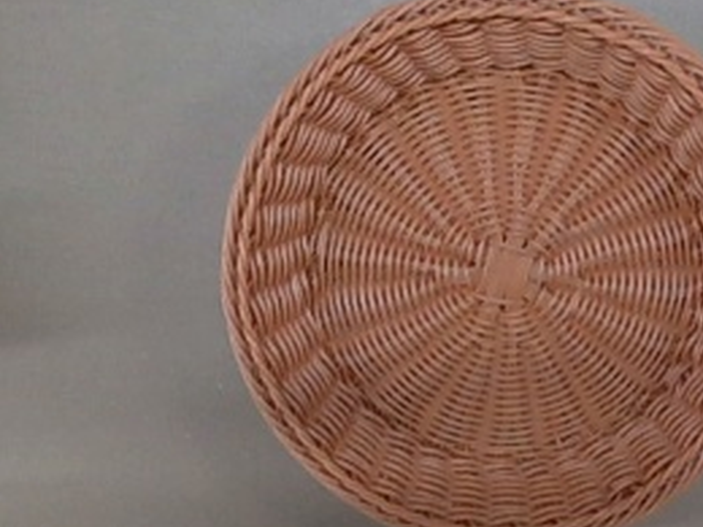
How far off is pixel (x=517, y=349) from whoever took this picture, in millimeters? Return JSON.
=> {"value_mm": 581}
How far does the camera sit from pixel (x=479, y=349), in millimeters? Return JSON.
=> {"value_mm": 585}
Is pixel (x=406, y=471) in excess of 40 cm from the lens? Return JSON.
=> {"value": true}
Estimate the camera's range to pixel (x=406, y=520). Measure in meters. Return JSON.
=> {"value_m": 0.560}
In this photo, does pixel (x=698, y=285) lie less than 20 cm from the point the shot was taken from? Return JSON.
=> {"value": false}
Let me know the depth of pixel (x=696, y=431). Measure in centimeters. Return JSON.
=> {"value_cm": 53.8}
